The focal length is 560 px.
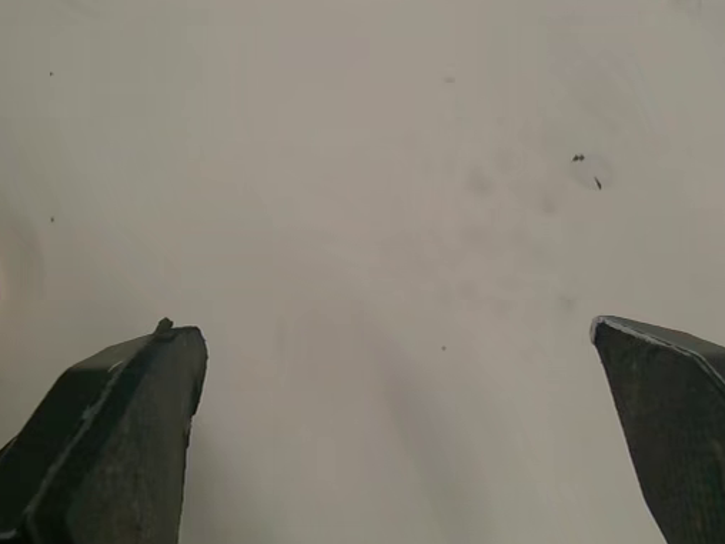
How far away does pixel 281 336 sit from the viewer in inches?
6.28

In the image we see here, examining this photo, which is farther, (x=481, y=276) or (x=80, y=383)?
(x=481, y=276)

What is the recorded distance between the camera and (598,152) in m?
0.21

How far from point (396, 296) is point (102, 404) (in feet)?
0.38

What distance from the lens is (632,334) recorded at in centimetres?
8.7

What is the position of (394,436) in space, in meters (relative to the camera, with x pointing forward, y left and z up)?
(0.153, -0.009, -0.045)

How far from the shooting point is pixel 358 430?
0.15 metres

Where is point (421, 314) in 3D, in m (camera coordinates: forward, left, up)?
(0.172, -0.018, -0.013)

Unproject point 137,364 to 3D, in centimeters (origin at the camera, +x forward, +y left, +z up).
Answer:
(7.3, 2.9, -1.2)

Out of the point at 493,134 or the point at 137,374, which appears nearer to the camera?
the point at 137,374

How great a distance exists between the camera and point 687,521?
0.236 feet

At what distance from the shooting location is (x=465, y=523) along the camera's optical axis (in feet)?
0.47

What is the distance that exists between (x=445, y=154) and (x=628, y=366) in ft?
0.40

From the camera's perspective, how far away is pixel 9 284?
153 mm

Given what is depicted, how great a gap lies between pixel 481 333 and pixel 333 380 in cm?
4.9

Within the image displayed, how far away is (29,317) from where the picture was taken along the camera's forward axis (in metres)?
0.15

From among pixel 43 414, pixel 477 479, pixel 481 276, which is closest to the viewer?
pixel 43 414

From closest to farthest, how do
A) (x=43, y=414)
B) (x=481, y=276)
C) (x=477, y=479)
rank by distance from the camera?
(x=43, y=414) → (x=477, y=479) → (x=481, y=276)

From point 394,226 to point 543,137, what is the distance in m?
0.07

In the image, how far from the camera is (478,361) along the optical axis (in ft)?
0.55

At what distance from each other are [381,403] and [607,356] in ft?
0.25

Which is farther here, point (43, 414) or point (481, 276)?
point (481, 276)
